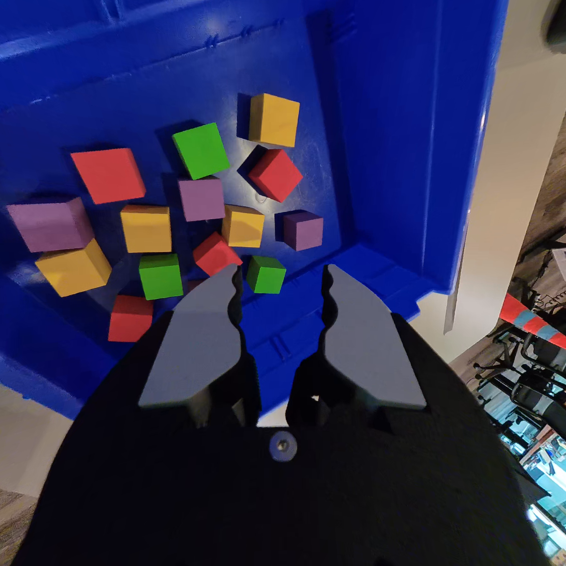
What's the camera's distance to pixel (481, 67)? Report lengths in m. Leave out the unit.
0.112

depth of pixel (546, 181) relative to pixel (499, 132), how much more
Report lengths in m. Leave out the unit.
1.421

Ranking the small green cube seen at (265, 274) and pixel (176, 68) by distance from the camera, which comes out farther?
small green cube seen at (265, 274)

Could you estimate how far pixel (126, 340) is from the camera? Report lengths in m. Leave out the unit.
0.176

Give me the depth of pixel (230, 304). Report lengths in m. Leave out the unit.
0.096

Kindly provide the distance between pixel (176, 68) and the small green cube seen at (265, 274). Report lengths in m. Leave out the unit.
0.142

